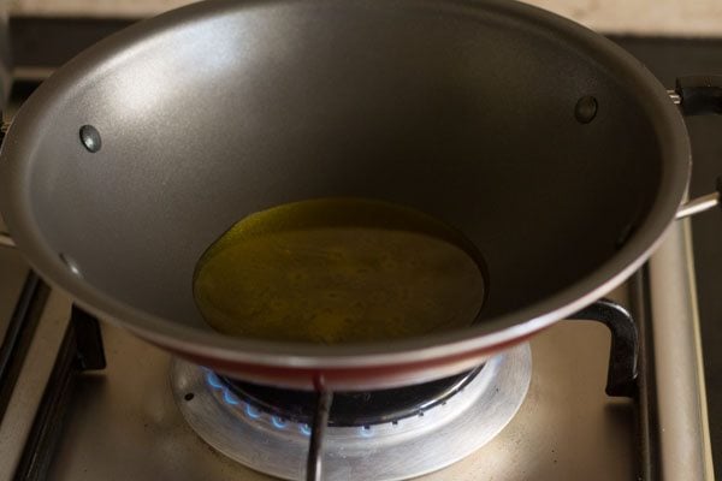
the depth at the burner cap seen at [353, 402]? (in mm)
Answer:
~618mm.
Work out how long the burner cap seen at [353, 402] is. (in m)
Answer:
~0.093m.
